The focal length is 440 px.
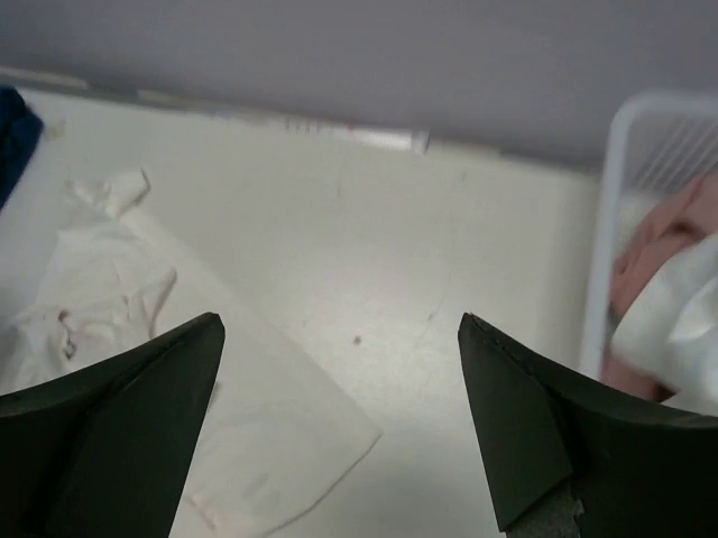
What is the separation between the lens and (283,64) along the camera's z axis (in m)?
0.441

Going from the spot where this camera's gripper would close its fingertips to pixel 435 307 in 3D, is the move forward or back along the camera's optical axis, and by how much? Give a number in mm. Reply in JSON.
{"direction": "forward", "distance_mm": 289}

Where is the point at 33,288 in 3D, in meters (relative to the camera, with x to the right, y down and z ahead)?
(-0.370, 0.015, 0.492)

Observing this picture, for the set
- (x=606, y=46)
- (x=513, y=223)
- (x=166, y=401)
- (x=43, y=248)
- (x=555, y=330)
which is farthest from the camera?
(x=43, y=248)

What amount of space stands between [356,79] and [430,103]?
0.254 ft

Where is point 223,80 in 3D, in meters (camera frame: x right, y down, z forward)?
(-0.152, -0.220, 0.490)

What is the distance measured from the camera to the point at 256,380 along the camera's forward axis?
1.413 ft

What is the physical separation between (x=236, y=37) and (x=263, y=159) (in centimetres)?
13.5

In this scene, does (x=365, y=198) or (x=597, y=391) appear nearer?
(x=597, y=391)

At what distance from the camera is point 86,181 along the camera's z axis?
0.534 metres

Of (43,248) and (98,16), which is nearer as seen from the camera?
(98,16)

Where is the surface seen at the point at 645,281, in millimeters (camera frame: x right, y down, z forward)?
(237, 5, 360)

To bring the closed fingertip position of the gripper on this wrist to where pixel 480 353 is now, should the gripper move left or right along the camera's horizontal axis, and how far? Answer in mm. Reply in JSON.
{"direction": "right", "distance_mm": 41}

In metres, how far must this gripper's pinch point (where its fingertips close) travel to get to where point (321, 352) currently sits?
0.294

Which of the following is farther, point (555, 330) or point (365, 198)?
point (365, 198)

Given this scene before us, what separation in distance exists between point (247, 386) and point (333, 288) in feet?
0.423

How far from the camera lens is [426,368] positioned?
42.0 centimetres

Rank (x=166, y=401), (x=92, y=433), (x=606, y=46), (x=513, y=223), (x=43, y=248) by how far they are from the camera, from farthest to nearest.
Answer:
(x=43, y=248) → (x=513, y=223) → (x=606, y=46) → (x=166, y=401) → (x=92, y=433)

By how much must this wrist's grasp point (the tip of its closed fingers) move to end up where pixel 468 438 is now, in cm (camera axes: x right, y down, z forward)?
(10.5, 13.1, 24.7)

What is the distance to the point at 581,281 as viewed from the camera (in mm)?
432

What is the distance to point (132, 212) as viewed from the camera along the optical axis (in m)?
0.511

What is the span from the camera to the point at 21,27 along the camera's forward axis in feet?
1.638

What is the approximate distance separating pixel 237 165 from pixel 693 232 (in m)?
0.463

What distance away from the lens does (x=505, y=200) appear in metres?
0.470

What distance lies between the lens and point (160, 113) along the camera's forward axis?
0.562m

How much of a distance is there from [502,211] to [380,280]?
0.490 feet

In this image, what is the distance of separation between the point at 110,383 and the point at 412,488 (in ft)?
1.178
